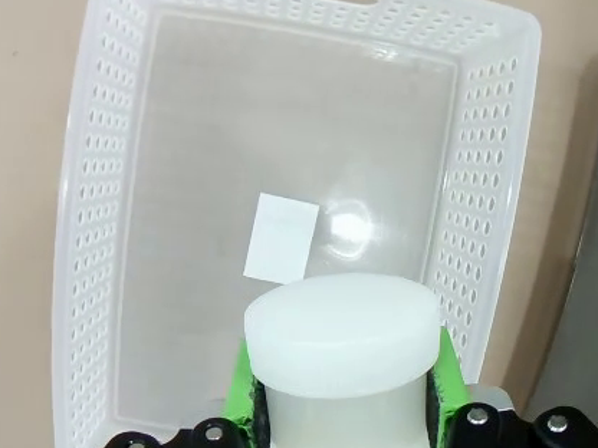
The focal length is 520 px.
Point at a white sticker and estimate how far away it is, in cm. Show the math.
Position in the image: (283, 224)
Edge pixels: (272, 282), (289, 200)
Size in the image = √((289 - 272)² + (282 - 200)²) = 84 px
True size ≈ 4.8 cm
Depth = focal length × true size / size in the image = 520 × 4.8 / 84 = 29.7 cm
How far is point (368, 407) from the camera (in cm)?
11.5
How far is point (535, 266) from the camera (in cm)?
32.1
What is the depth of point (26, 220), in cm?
28.0
